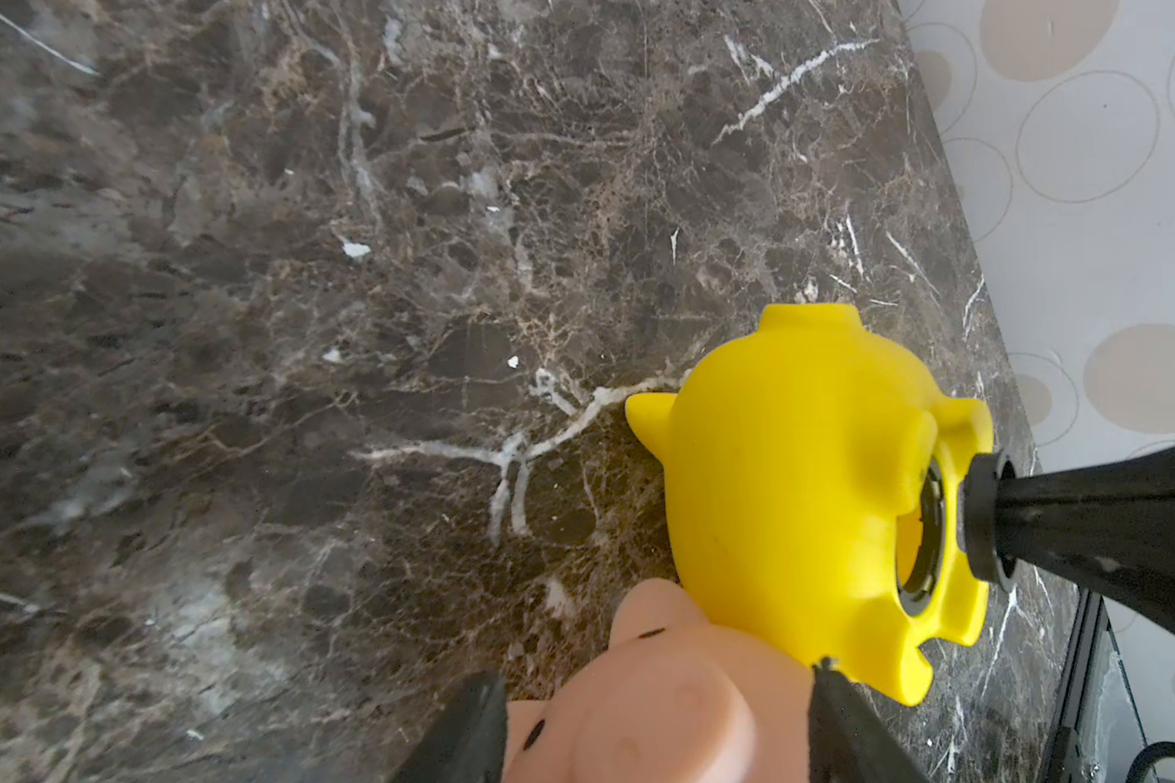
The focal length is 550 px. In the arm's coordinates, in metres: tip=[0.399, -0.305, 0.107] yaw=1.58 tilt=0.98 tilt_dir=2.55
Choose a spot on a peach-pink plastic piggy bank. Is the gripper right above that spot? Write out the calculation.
Peach-pink plastic piggy bank: at (660, 762)
Where the gripper would land: (452, 644)
Error right in the picture: about 0.010 m
Error up in the picture: about -0.013 m
Picture right, in the arm's axes = (cos(yaw), sin(yaw)) = (cos(1.58), sin(1.58)) = (-0.009, 1.000)
Picture up, in the arm's axes = (-sin(yaw), cos(yaw)) = (-1.000, -0.009)
Move = error right * picture right + error up * picture up = 0.010 * (-0.009, 1.000) + (-0.013) * (-1.000, -0.009) = (0.013, 0.010) m
Target = tip + move = (0.399, -0.305) + (0.013, 0.010) = (0.412, -0.295) m
Distance to move = sqrt(0.013^2 + 0.010^2) = 0.016 m
Lined up (within 0.02 m)? 0.016 < 0.02, so yes
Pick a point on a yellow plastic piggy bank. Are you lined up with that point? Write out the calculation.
Yellow plastic piggy bank: at (808, 434)
Where the gripper would land: (452, 644)
Error right in the picture: about 0.060 m
Error up in the picture: about 0.052 m
Picture right, in the arm's axes = (cos(yaw), sin(yaw)) = (cos(1.58), sin(1.58)) = (-0.009, 1.000)
Picture up, in the arm's axes = (-sin(yaw), cos(yaw)) = (-1.000, -0.009)
Move = error right * picture right + error up * picture up = 0.060 * (-0.009, 1.000) + 0.052 * (-1.000, -0.009) = (-0.053, 0.060) m
Target = tip + move = (0.399, -0.305) + (-0.053, 0.060) = (0.346, -0.245) m
Distance to move = sqrt((-0.053)^2 + 0.060^2) = 0.080 m
Lined up (within 0.02 m)? 0.080 >= 0.02, so no
